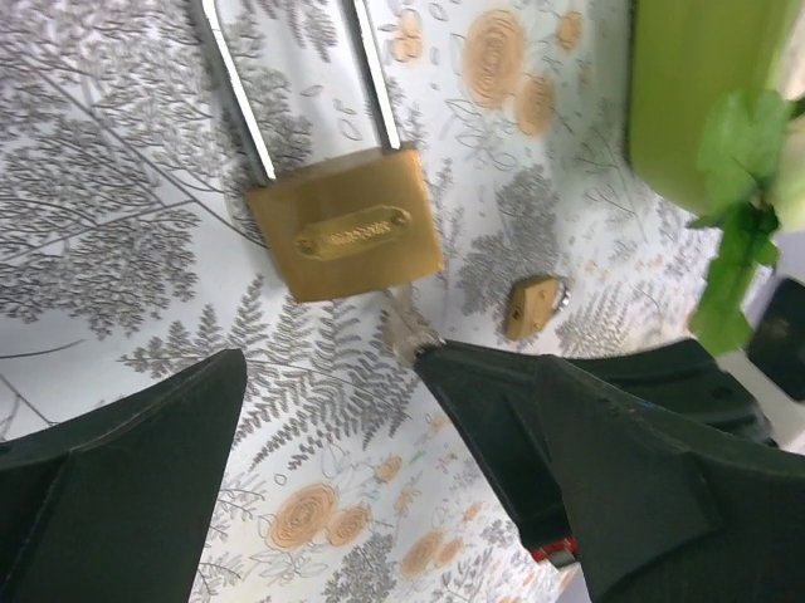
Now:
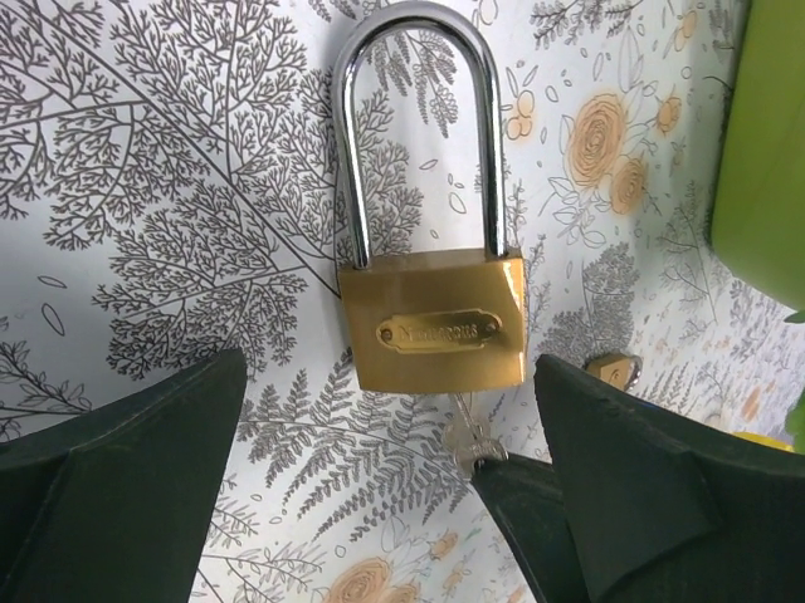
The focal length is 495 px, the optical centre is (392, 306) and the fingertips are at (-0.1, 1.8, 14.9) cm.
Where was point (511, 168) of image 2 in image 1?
[404, 92]
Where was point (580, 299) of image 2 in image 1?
[497, 223]
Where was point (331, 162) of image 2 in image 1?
[203, 92]
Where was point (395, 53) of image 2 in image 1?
out of view
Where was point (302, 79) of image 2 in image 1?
[154, 4]
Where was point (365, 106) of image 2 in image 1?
[231, 30]
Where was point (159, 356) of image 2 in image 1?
[49, 297]
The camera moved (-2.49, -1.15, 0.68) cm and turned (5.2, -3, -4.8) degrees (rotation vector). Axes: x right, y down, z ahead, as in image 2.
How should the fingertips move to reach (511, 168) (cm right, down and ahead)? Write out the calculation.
In image 1: (404, 92)
Lens distortion: small
Without the rotation = (404, 92) rotated by (-5.2, 3, 4.8) degrees = (445, 146)
Shift in x = 445 − 511 = -66 px
Pixels from centre = 445 − 392 = 53 px
Depth = (focal length × move right − pixels from centre × move ahead) / shift = (495 × (-2.49) − 53 × 0.68) / (-66) = (-1232.55 − 36.04) / (-66) = -1268.59 / (-66) = 19.2 cm
Right of the camera = (x − centre x) × depth / focal length = (511 − 392) × 19.2 / 495 = 4.6 cm
Down from the camera = (y − centre y) × depth / focal length = (168 − 306) × 19.2 / 495 = -5.4 cm
Offset = (right, down, depth) − fingertips = (4.6, -5.4, 19.2) − (-0.1, 1.8, 14.9) = (4.7, -7.2, 4.3) cm
Is that point where the fingertips would close? no
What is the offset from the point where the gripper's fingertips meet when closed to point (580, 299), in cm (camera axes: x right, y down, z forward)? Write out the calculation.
In image 1: (497, 223)
Lens distortion: small
Without the rotation = (497, 223) rotated by (-5.2, 3, 4.8) degrees = (528, 278)
Shift in x = 528 − 580 = -52 px
Pixels from centre = 528 − 392 = 136 px
Depth = (focal length × move right − pixels from centre × move ahead) / shift = (495 × (-2.49) − 136 × 0.68) / (-52) = (-1232.55 − 92.48) / (-52) = -1325.03 / (-52) = 25.5 cm
Right of the camera = (x − centre x) × depth / focal length = (580 − 392) × 25.5 / 495 = 9.7 cm
Down from the camera = (y − centre y) × depth / focal length = (299 − 306) × 25.5 / 495 = -0.4 cm
Offset = (right, down, depth) − fingertips = (9.7, -0.4, 25.5) − (-0.1, 1.8, 14.9) = (9.8, -2.2, 10.6) cm
Is that point where the fingertips would close? no
